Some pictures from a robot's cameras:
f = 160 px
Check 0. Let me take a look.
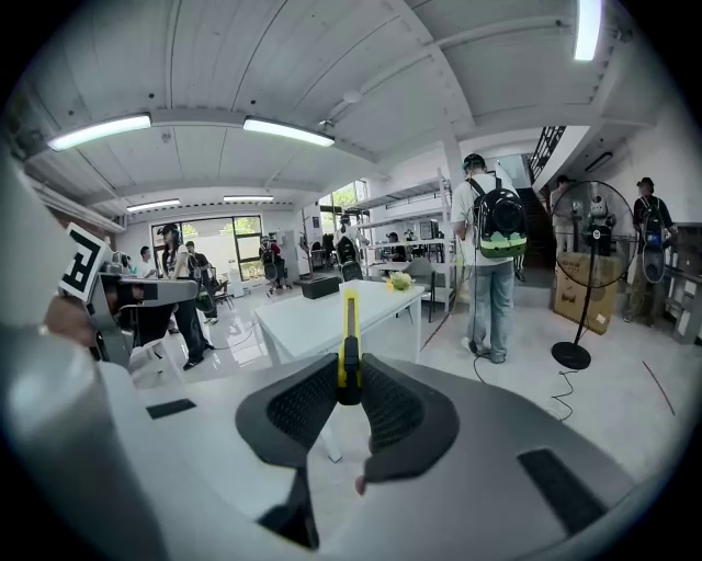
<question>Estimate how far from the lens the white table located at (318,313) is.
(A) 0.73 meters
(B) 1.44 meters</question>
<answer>A</answer>
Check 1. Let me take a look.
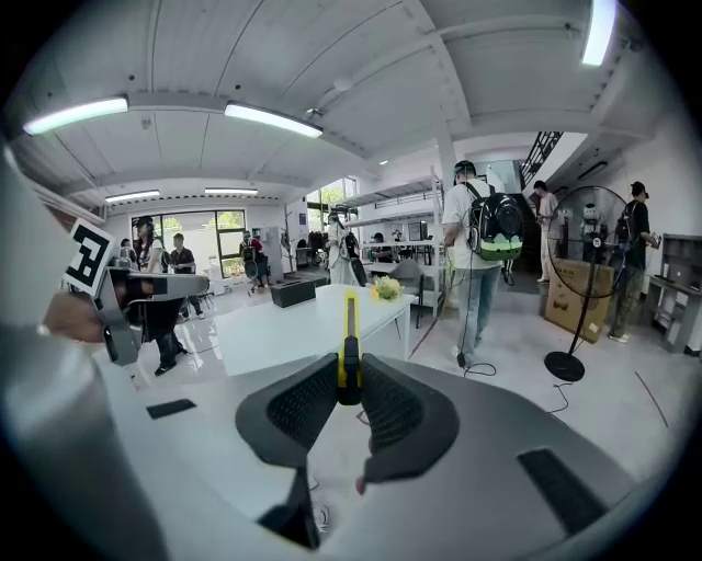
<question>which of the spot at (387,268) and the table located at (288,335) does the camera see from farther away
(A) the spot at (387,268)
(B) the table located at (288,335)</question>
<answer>A</answer>
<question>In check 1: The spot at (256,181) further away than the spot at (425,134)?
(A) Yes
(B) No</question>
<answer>A</answer>
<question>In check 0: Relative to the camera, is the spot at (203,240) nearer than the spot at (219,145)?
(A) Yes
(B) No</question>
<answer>B</answer>
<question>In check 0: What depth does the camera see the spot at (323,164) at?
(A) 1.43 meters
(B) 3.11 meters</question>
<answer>B</answer>
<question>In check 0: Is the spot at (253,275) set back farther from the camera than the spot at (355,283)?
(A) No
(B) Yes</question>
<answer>B</answer>
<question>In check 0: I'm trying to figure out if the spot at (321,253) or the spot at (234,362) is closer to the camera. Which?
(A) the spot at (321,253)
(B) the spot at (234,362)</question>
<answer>B</answer>
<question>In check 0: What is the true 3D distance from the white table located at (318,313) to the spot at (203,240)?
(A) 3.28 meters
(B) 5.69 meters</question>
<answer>B</answer>
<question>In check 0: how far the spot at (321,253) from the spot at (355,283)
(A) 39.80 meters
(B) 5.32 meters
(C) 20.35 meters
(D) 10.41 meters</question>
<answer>B</answer>
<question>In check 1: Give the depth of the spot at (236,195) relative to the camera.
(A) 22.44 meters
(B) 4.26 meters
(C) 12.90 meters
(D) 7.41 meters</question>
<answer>B</answer>
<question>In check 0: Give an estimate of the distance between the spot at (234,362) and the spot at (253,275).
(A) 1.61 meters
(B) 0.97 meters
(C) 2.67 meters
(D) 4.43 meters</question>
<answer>D</answer>
